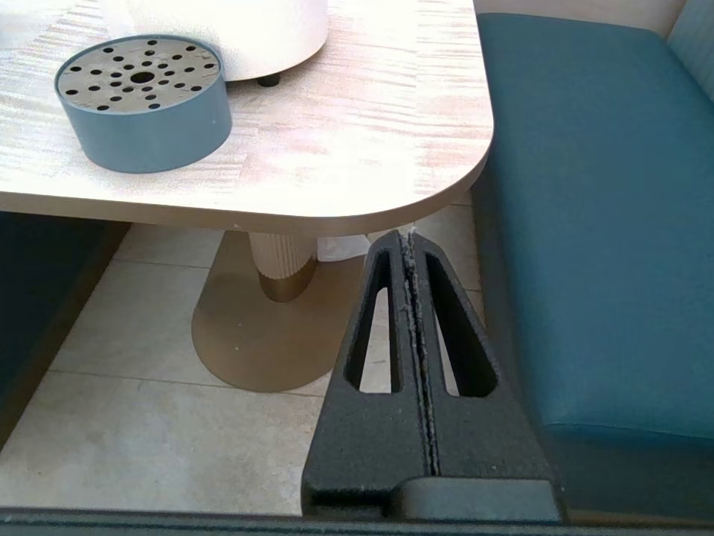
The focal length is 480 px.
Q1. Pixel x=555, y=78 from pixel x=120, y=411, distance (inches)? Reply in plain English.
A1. approx 47.4 inches

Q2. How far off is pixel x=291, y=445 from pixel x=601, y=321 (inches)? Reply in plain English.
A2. Just about 25.0 inches.

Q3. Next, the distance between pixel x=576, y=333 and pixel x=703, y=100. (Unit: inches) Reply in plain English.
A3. About 30.9 inches.

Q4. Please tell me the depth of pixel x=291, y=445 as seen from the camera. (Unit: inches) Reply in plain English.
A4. The depth is 38.2 inches.

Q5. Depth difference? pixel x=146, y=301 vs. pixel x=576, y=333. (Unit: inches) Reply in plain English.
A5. Depth difference is 21.3 inches.

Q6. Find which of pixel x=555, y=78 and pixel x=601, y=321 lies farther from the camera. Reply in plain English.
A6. The more distant is pixel x=555, y=78.

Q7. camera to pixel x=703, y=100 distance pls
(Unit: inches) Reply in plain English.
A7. 41.6 inches or so.

